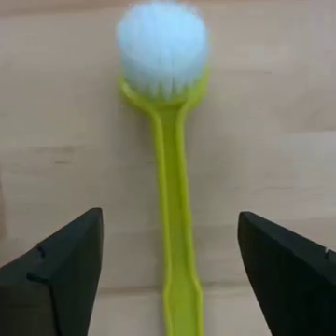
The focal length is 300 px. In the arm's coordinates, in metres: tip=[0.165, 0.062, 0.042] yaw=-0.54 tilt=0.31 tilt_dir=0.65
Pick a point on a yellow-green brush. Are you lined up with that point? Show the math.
Yellow-green brush: pixel (168, 186)
Going straight down, the gripper lands at: (157, 202)
Gap right in the picture ≈ 0.006 m
Gap up in the picture ≈ 0.008 m
Picture right, in the arm's axes = (cos(yaw), sin(yaw)) = (cos(-0.54), sin(-0.54)) = (0.858, -0.514)
Picture up, in the arm's axes = (-sin(yaw), cos(yaw)) = (0.514, 0.858)
Move = gap right × picture right + gap up × picture up = 0.006 × (0.858, -0.514) + 0.008 × (0.514, 0.858) = (0.009, 0.004) m
Target = tip + move = (0.165, 0.062) + (0.009, 0.004) = (0.174, 0.066) m
Length of the move = √(0.009² + 0.004²) = 0.010 m
Lined up (within 0.02 m)? 0.010 < 0.02, so yes
